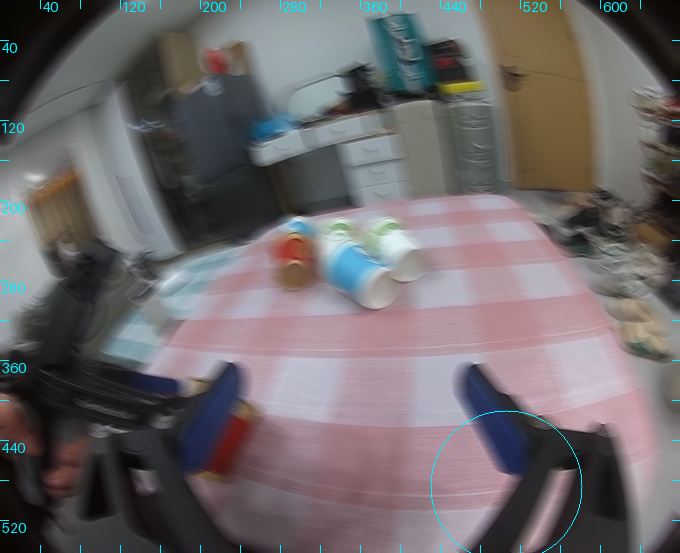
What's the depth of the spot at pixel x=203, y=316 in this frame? 0.4m
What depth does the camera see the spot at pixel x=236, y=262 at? 0.6m
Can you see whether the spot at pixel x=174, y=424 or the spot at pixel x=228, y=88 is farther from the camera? The spot at pixel x=228, y=88
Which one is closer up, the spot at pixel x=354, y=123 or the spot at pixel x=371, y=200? The spot at pixel x=354, y=123
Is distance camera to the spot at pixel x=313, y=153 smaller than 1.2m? No
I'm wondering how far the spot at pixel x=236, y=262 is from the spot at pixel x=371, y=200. 1.3m
